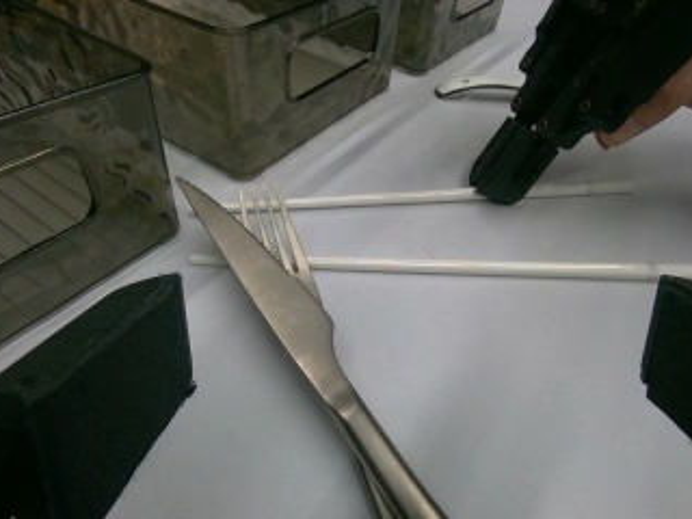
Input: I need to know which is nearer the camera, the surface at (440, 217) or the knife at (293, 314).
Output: the knife at (293, 314)
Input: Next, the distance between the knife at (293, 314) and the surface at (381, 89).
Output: ~20.5 cm
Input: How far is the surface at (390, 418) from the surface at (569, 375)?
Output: ~7.6 cm
